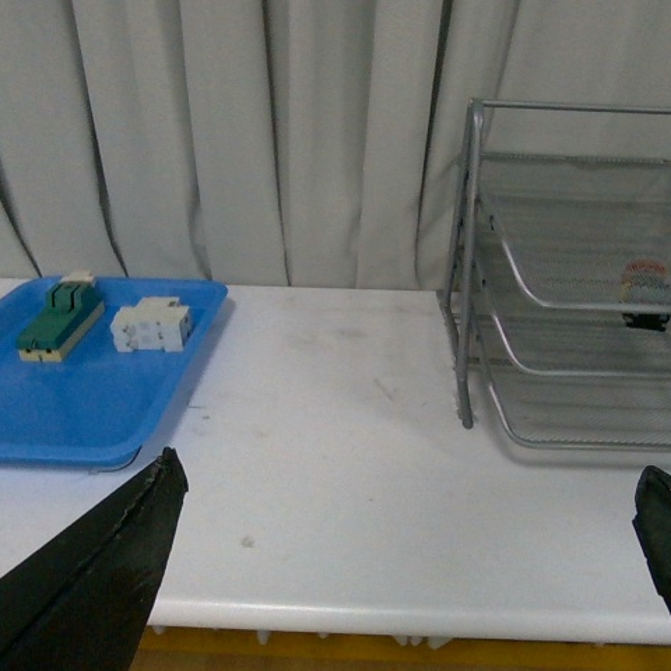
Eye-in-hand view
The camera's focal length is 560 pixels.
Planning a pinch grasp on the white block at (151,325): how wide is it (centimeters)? Just about 8.6 centimeters.
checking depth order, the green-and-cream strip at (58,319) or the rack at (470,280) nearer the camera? I'd say the rack.
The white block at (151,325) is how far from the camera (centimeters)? Estimated at 60.1 centimeters.
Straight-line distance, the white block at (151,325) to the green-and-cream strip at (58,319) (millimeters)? approx 116 millimeters
